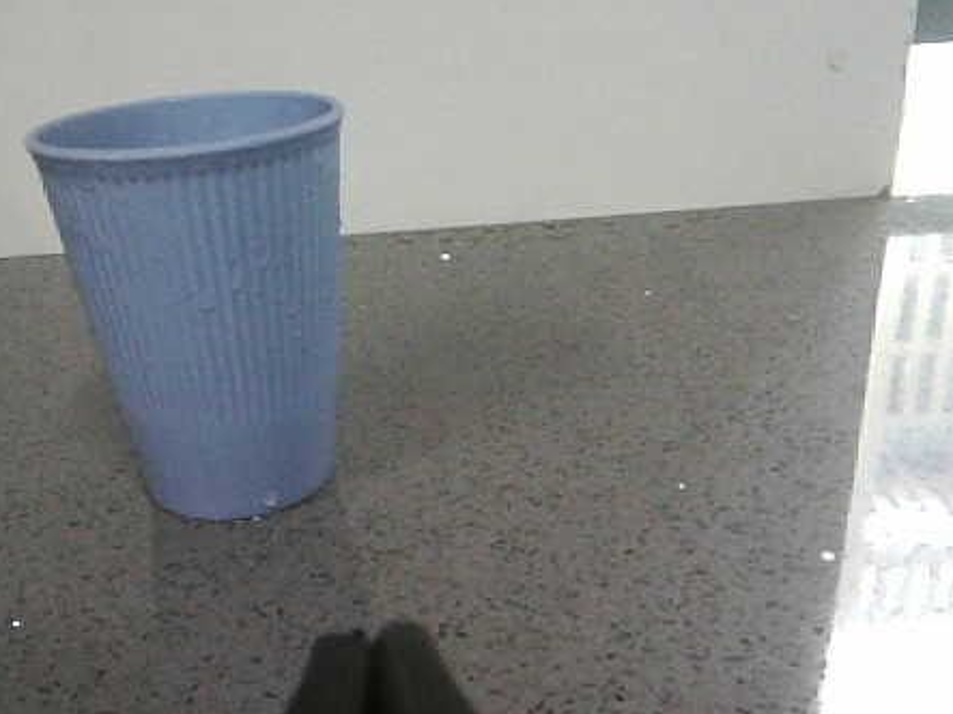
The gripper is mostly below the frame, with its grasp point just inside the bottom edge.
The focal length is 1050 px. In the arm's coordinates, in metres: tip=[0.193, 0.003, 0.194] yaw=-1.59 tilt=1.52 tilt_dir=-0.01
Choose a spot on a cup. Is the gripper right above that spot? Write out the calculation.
Cup: pixel (209, 304)
Where the gripper would land: below the picture
Error right in the picture: about -0.040 m
Error up in the picture: about 0.157 m
Picture right, in the arm's axes = (cos(yaw), sin(yaw)) = (cos(-1.59), sin(-1.59)) = (-0.019, -1.000)
Picture up, in the arm's axes = (-sin(yaw), cos(yaw)) = (1.000, -0.019)
Move = error right * picture right + error up * picture up = -0.040 * (-0.019, -1.000) + 0.157 * (1.000, -0.019) = (0.158, 0.037) m
Target = tip + move = (0.193, 0.003) + (0.158, 0.037) = (0.351, 0.040) m
Length of the move = sqrt(0.158^2 + 0.037^2) = 0.162 m
Lined up (within 0.02 m)? 0.162 >= 0.02, so no
